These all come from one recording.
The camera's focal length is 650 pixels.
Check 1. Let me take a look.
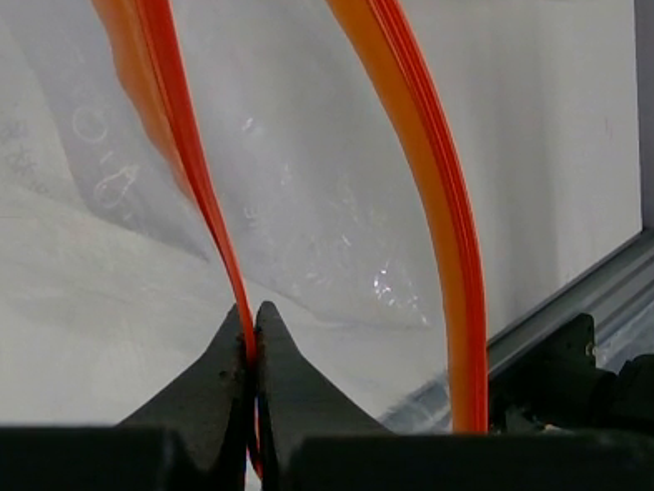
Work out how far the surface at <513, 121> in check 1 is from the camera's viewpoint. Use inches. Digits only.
22.0
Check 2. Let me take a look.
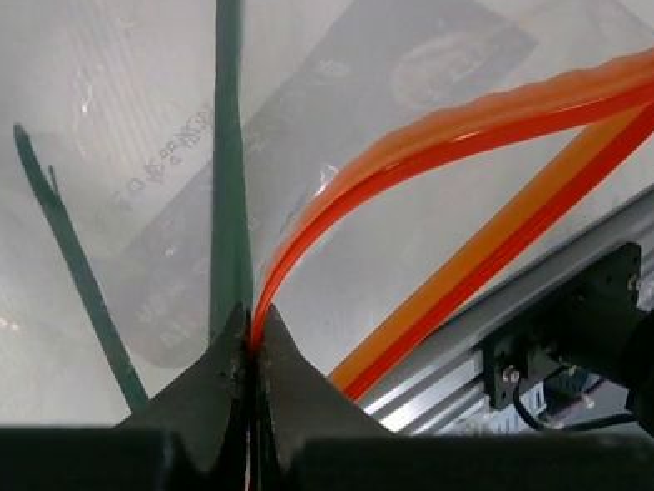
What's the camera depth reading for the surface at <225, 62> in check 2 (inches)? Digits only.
11.8
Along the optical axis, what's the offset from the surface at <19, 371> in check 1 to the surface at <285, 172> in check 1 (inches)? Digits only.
3.8
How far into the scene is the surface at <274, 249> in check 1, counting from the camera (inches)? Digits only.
15.7
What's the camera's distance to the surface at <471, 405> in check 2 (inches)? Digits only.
20.5
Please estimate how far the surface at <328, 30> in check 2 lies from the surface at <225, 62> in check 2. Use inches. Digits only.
2.4
